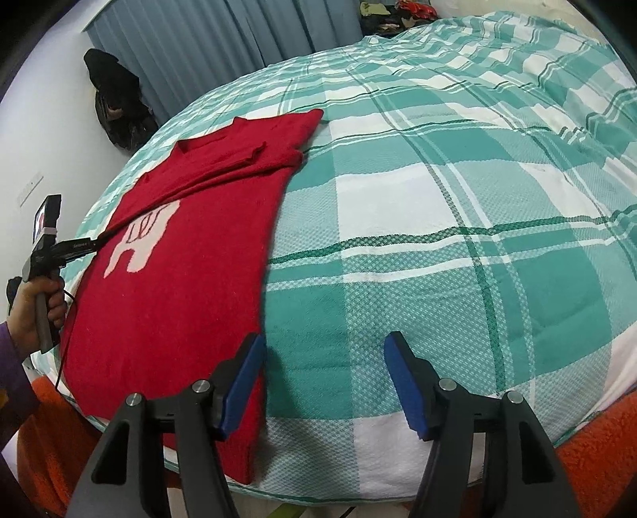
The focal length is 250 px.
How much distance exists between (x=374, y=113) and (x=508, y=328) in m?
0.323

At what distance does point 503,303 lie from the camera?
4.26 inches

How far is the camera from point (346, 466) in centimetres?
10.0

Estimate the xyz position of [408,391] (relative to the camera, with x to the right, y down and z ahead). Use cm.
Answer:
(3.2, 4.4, 8.0)

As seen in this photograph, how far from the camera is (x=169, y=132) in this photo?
0.706 m

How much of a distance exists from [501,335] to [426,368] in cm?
5.7

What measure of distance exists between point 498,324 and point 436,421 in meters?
0.075

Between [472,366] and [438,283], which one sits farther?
[438,283]

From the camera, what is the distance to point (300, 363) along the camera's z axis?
0.122 metres

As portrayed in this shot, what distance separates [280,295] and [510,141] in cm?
29.1

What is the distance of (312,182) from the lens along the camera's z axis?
213 millimetres

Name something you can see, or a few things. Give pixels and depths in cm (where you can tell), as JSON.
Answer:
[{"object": "sweater", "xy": [186, 255], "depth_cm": 18.3}, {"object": "black bag", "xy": [116, 107]}, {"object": "orange blanket", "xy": [597, 450]}]

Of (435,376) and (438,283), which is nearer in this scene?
(435,376)

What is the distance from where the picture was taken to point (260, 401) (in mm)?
116

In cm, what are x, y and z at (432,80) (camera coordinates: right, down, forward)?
(22.1, -38.8, 34.3)

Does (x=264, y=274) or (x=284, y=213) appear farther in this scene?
(x=284, y=213)

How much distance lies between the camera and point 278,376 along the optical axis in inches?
4.78

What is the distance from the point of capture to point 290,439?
10.8 centimetres
